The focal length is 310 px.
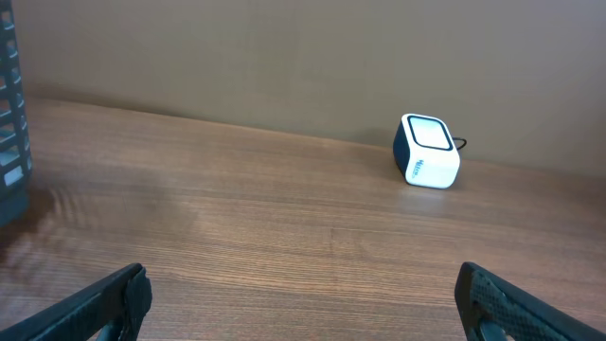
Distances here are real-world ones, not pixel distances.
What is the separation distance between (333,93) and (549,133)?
477 millimetres

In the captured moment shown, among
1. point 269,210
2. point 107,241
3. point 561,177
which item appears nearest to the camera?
point 107,241

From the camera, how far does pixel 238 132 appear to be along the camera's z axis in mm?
588

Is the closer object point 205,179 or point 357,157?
point 205,179

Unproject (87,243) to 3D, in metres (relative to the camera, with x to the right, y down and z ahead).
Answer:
(-0.217, 0.073, 0.306)

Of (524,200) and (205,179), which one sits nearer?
(205,179)

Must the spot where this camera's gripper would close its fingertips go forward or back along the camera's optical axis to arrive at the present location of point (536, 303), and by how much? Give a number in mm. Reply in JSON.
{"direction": "back", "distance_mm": 27}

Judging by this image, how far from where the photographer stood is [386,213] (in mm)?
437

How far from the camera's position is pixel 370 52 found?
1.845ft

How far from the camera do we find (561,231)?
47.4 centimetres

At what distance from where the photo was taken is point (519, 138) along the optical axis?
2.154ft

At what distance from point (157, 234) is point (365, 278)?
0.750 feet

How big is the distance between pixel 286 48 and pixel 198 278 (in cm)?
42.3

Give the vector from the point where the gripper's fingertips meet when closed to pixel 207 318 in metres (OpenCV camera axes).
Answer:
(-0.080, 0.091, 0.165)

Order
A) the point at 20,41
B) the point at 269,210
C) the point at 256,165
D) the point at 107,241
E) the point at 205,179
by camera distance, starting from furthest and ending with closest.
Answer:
1. the point at 20,41
2. the point at 256,165
3. the point at 205,179
4. the point at 269,210
5. the point at 107,241

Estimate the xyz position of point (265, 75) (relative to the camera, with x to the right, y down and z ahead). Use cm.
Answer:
(-7.1, -18.2, 58.0)

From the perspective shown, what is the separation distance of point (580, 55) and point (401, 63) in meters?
0.336

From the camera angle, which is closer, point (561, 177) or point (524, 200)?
point (524, 200)

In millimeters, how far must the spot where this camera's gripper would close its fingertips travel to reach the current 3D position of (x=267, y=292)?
215

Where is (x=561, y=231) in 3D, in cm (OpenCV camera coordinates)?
(40.5, 9.4, 47.5)

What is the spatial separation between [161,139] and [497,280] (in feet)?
1.734

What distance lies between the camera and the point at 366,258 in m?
0.355

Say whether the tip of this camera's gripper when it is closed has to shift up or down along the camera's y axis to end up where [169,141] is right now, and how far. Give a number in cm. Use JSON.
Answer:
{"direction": "up", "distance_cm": 8.4}

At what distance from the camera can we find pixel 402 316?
293 mm

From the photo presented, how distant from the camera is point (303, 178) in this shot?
482 mm

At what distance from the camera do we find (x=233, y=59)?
563 millimetres

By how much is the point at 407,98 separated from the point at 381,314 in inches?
17.42
